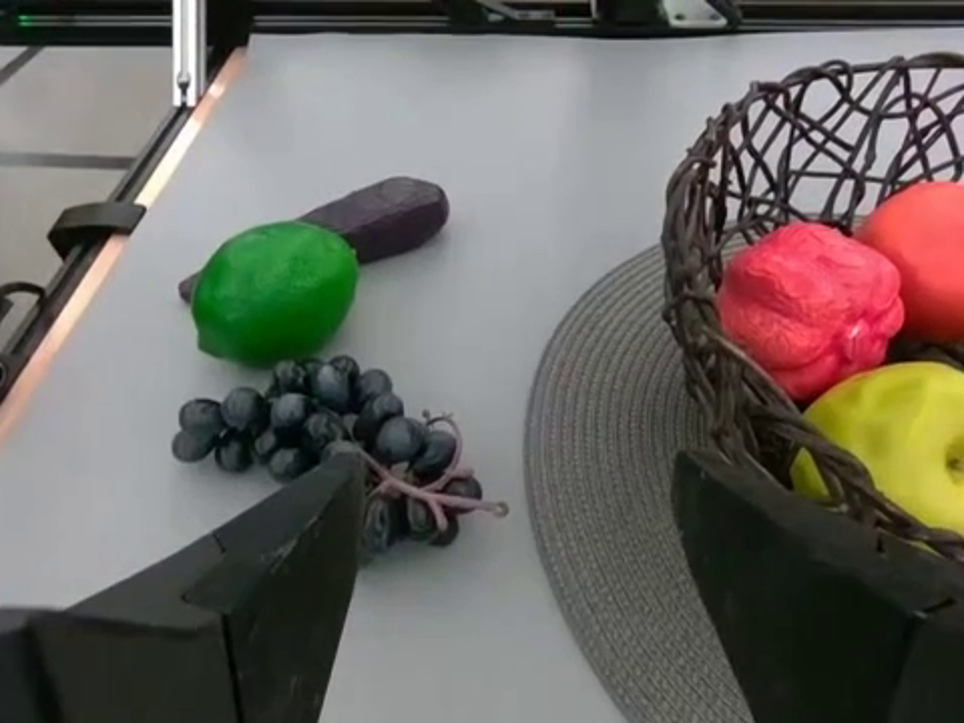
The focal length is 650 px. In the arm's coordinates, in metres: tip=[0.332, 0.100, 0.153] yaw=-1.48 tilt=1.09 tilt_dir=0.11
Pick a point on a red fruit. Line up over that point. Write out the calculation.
Red fruit: pixel (954, 237)
Where the gripper would land: (508, 718)
Offset right in the picture ~ 0.209 m
Offset up in the picture ~ 0.174 m
Picture right, in the arm's axes = (cos(yaw), sin(yaw)) = (cos(-1.48), sin(-1.48)) = (0.091, -0.996)
Picture up, in the arm's axes = (-sin(yaw), cos(yaw)) = (0.996, 0.091)
Move = offset right * picture right + offset up * picture up = 0.209 * (0.091, -0.996) + 0.174 * (0.996, 0.091) = (0.192, -0.192) m
Target = tip + move = (0.332, 0.100) + (0.192, -0.192) = (0.524, -0.092) m
Length of the move = sqrt(0.192**2 + (-0.192)**2) = 0.272 m
Already lined up (within 0.02 m)? 0.272 >= 0.02, so no
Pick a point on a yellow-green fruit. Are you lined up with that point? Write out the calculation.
Yellow-green fruit: pixel (940, 434)
Where the gripper would land: (508, 718)
Offset right in the picture ~ 0.144 m
Offset up in the picture ~ 0.063 m
Picture right, in the arm's axes = (cos(yaw), sin(yaw)) = (cos(-1.48), sin(-1.48)) = (0.091, -0.996)
Picture up, in the arm's axes = (-sin(yaw), cos(yaw)) = (0.996, 0.091)
Move = offset right * picture right + offset up * picture up = 0.144 * (0.091, -0.996) + 0.063 * (0.996, 0.091) = (0.076, -0.138) m
Target = tip + move = (0.332, 0.100) + (0.076, -0.138) = (0.408, -0.038) m
Length of the move = sqrt(0.076**2 + (-0.138)**2) = 0.158 m
Lined up (within 0.02 m)? 0.158 >= 0.02, so no
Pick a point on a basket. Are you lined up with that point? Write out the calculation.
Basket: pixel (834, 137)
Where the gripper would land: (508, 718)
Offset right in the picture ~ 0.178 m
Offset up in the picture ~ 0.243 m
Picture right, in the arm's axes = (cos(yaw), sin(yaw)) = (cos(-1.48), sin(-1.48)) = (0.091, -0.996)
Picture up, in the arm's axes = (-sin(yaw), cos(yaw)) = (0.996, 0.091)
Move = offset right * picture right + offset up * picture up = 0.178 * (0.091, -0.996) + 0.243 * (0.996, 0.091) = (0.258, -0.155) m
Target = tip + move = (0.332, 0.100) + (0.258, -0.155) = (0.590, -0.055) m
Length of the move = sqrt(0.258**2 + (-0.155)**2) = 0.301 m
Lined up (within 0.02 m)? 0.301 >= 0.02, so no
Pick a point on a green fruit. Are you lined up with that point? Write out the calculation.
Green fruit: pixel (280, 274)
Where the gripper would land: (508, 718)
Offset right in the picture ~ -0.098 m
Offset up in the picture ~ 0.174 m
Picture right, in the arm's axes = (cos(yaw), sin(yaw)) = (cos(-1.48), sin(-1.48)) = (0.091, -0.996)
Picture up, in the arm's axes = (-sin(yaw), cos(yaw)) = (0.996, 0.091)
Move = offset right * picture right + offset up * picture up = -0.098 * (0.091, -0.996) + 0.174 * (0.996, 0.091) = (0.164, 0.113) m
Target = tip + move = (0.332, 0.100) + (0.164, 0.113) = (0.496, 0.213) m
Length of the move = sqrt(0.164**2 + 0.113**2) = 0.199 m
Lined up (within 0.02 m)? 0.199 >= 0.02, so no
